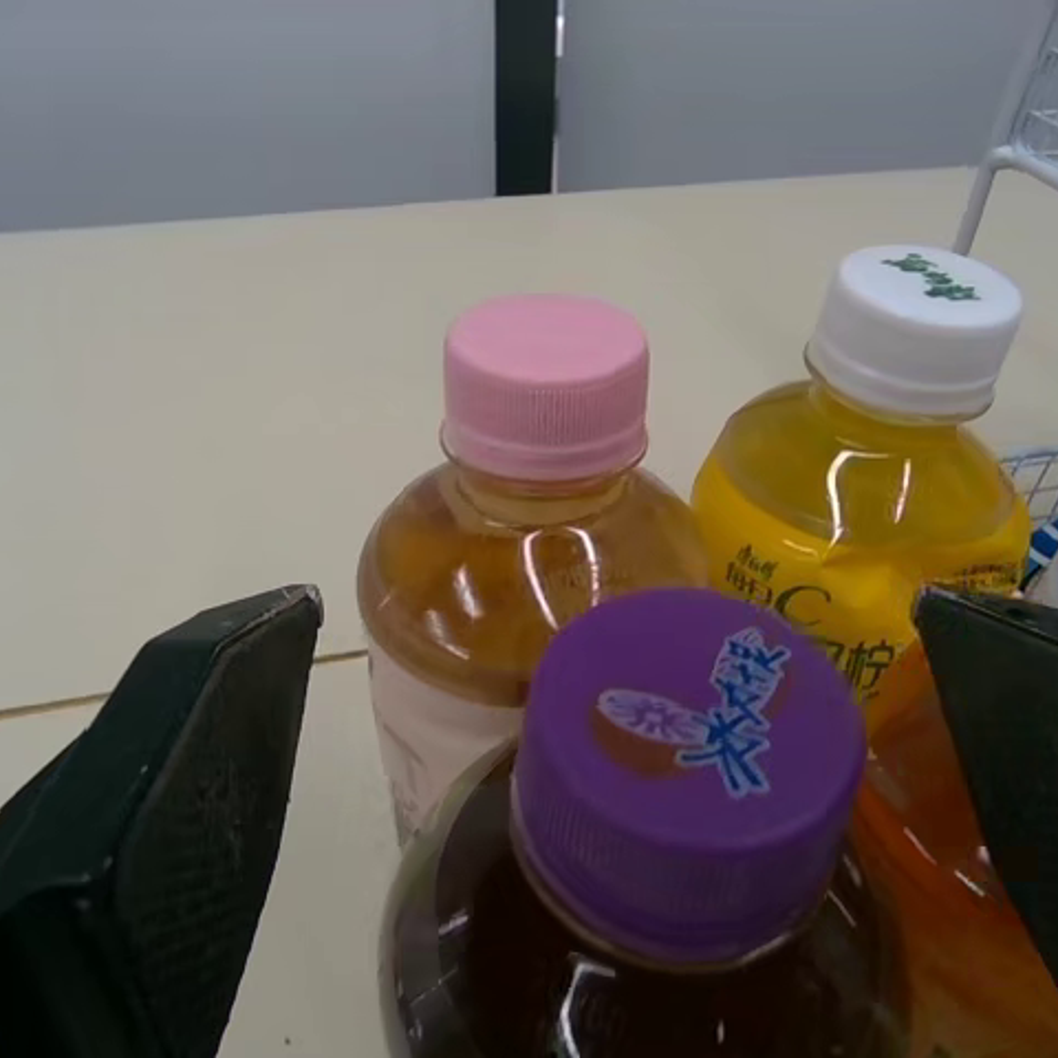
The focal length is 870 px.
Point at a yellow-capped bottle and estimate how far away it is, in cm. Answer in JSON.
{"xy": [845, 494], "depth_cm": 14.5}
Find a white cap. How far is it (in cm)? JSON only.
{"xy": [920, 320], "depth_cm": 12.6}
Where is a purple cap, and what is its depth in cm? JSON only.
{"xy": [688, 765], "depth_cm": 6.5}
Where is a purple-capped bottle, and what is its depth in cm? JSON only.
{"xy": [635, 887], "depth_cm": 6.4}
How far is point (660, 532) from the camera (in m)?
0.140
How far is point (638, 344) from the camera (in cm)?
12.0
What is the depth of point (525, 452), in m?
0.118
